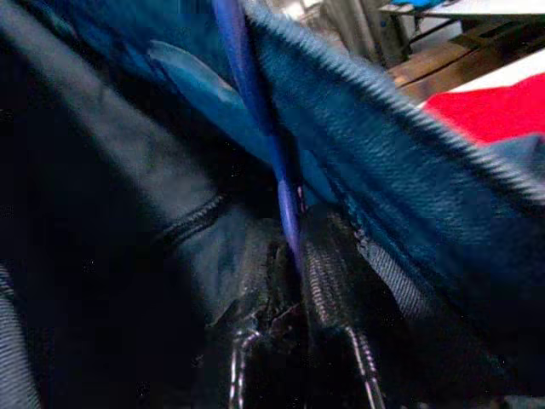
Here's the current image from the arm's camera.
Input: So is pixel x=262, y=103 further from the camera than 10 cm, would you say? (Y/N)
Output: N.
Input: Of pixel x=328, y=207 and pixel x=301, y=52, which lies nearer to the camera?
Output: pixel x=301, y=52
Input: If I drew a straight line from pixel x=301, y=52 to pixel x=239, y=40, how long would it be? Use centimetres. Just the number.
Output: 1.4
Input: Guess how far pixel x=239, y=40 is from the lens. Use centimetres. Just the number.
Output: 6.6
